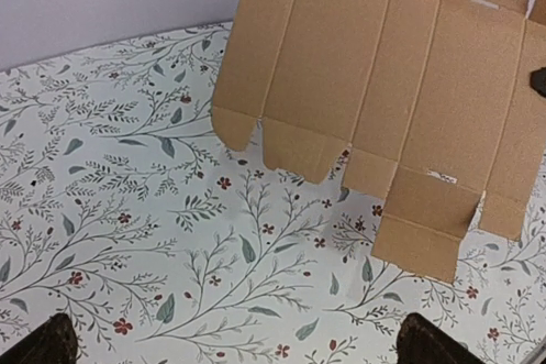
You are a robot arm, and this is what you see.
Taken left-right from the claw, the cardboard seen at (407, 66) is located 6.1 in to the right.
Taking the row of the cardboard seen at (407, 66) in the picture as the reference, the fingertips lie below it.
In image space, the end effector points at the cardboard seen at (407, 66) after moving up.
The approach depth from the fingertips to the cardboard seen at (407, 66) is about 10.0 in.
